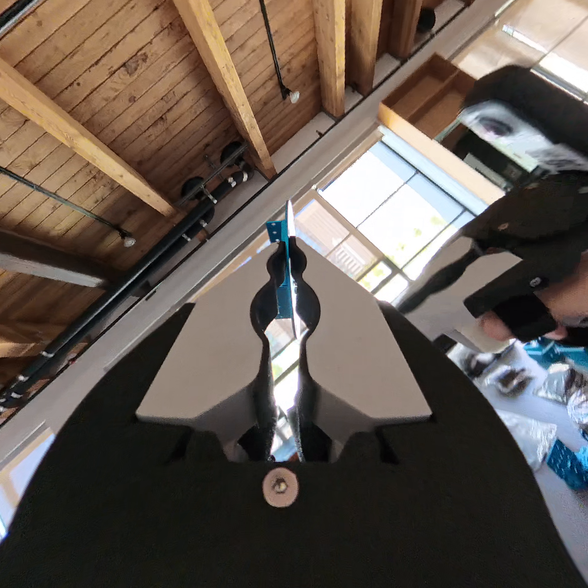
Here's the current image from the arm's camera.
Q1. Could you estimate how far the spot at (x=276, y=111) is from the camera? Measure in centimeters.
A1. About 352.9 centimeters from the camera.

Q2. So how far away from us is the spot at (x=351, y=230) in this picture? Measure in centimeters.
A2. I'd say 411.8 centimeters.

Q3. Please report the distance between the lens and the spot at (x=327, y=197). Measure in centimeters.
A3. Maybe 422.7 centimeters.

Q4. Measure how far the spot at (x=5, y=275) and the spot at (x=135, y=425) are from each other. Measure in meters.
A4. That's roughly 3.791 meters.

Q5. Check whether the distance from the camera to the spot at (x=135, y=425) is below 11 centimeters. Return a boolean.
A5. true

